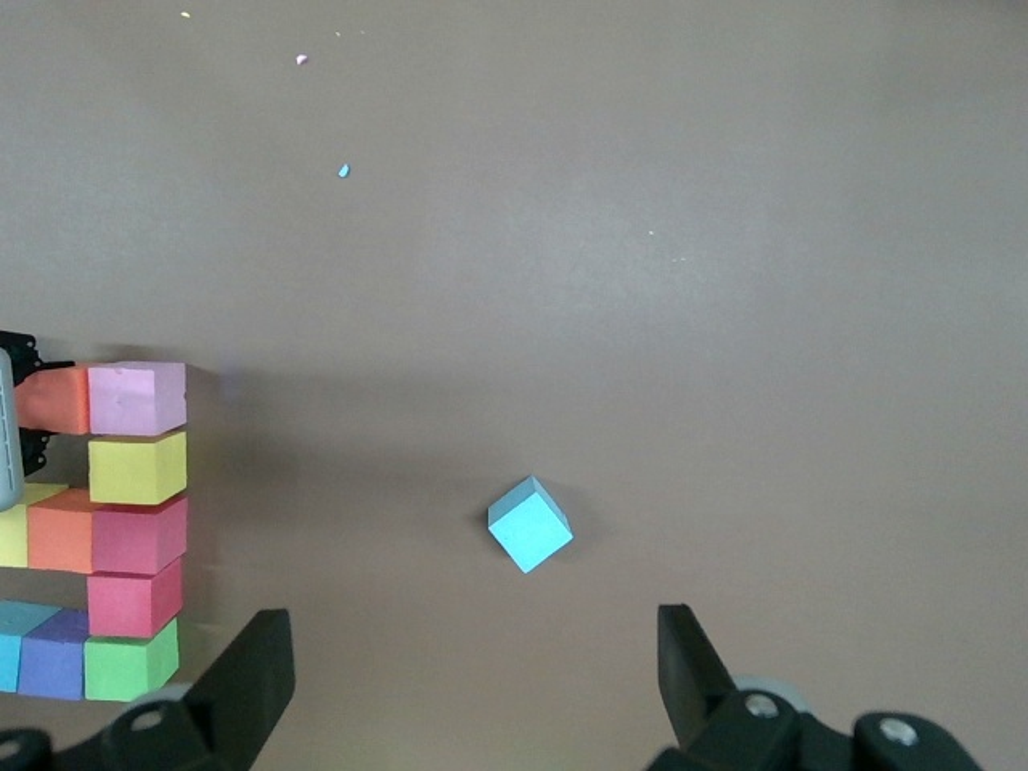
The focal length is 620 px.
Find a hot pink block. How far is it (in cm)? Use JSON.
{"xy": [130, 606], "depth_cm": 59.0}
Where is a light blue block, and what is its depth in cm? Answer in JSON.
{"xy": [530, 526], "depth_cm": 58.8}
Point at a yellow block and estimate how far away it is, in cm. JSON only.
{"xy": [134, 469], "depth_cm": 57.3}
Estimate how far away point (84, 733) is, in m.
0.668
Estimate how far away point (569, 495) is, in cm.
64.8
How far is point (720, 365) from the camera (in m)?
0.634
